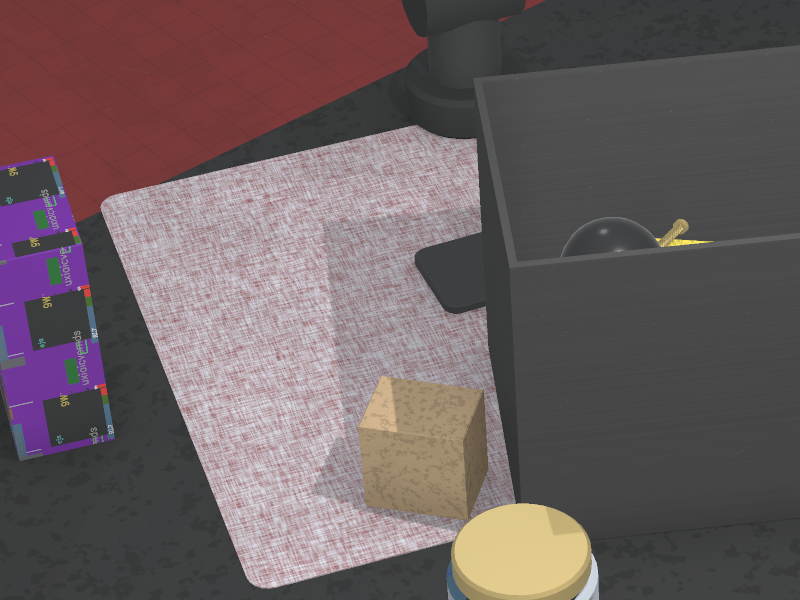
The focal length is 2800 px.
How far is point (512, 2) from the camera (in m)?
2.053
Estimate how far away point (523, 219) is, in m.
1.838
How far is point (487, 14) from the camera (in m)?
2.054
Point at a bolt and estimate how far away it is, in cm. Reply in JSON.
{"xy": [674, 232], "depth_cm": 179.8}
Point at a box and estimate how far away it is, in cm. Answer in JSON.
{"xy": [424, 447], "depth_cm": 174.2}
